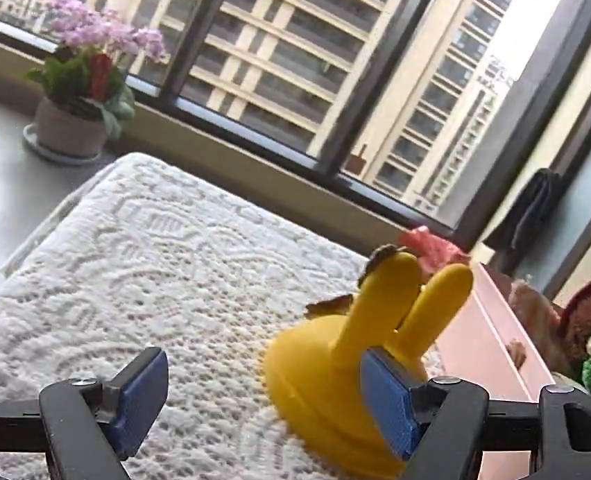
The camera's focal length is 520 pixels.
**Give me the range from the camera to point (352, 229).**
Approx. 2.06 m

**Which sits further from the lens, point (465, 406) or point (209, 379)?**
Point (209, 379)

**Quick check: how far is point (465, 406) from point (352, 229)?**
Approx. 1.98 m

**How far from the camera would you say point (309, 478) is?**
Approx. 0.21 m

**Say the depth of point (232, 66).**
Approx. 1.88 m

**In this picture, how far from the camera is point (522, 180)?**
Approx. 1.98 m

**Along the viewing direction, how far away is point (349, 214)?**
Approx. 2.04 m

